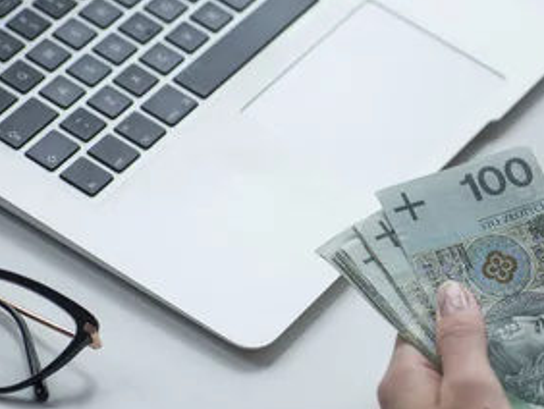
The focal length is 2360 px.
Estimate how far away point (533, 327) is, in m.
0.873
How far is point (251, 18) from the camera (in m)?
0.974
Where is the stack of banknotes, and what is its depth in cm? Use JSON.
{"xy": [519, 315], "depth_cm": 87.6}
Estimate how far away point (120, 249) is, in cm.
89.5
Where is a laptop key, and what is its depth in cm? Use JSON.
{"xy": [245, 41], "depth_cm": 96.5}
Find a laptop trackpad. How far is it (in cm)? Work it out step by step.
Position in the image: (379, 101)
Edge pixels: (245, 110), (500, 87)
Apparent size = √((500 - 245)² + (110 - 87)²) = 256 px
Real size ≈ 10.5 cm
Distance from the camera = focal length · real size / apparent size = 2360 · 10.5 / 256 = 96.8 cm
